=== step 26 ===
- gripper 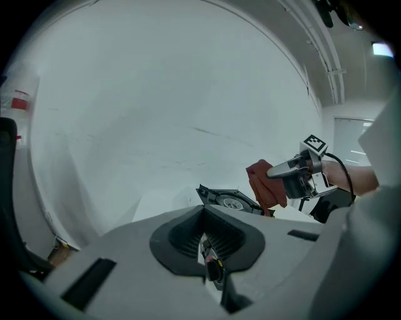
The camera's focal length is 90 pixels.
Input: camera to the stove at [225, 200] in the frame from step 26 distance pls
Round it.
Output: It's 13 in away.
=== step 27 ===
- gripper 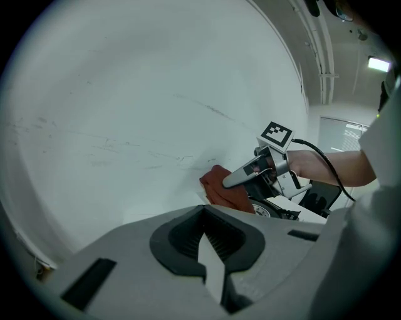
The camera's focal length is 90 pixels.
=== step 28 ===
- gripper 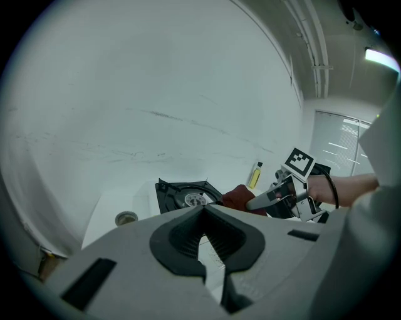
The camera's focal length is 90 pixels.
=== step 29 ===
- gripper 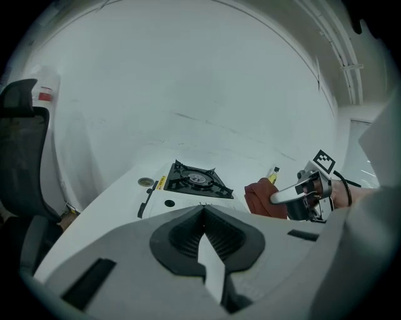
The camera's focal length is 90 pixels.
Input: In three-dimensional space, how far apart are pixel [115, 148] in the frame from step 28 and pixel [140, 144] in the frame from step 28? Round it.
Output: About 3 in apart.
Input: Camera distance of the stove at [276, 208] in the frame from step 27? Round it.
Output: That's 8 in.
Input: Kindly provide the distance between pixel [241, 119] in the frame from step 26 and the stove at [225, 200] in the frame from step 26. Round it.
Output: approx 14 in
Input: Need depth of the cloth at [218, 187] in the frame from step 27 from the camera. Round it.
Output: I'd estimate 8 in.
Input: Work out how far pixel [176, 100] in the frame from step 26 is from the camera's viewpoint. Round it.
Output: That's 12 in.
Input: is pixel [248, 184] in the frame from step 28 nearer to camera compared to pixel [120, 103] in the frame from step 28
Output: No.
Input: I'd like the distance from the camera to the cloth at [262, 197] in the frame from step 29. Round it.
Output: It's about 7 in away.
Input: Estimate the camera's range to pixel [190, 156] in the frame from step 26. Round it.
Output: The camera is 14 in from pixel [190, 156] in the frame from step 26.
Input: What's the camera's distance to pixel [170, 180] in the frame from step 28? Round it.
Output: The camera is 14 in from pixel [170, 180] in the frame from step 28.
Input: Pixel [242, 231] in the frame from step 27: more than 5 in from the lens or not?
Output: No.
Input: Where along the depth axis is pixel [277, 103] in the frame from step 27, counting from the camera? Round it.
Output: Estimated at 15 in.
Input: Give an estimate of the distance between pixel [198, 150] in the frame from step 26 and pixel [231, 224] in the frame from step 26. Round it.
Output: It's about 13 in.
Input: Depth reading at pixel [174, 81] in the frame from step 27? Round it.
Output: Somewhere near 6 in.
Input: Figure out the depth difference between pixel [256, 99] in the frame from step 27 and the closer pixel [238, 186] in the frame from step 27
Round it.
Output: Around 4 in, I think.
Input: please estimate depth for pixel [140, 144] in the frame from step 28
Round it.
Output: The camera is 11 in from pixel [140, 144] in the frame from step 28.
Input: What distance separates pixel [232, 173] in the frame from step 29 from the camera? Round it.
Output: Looks like 21 in.
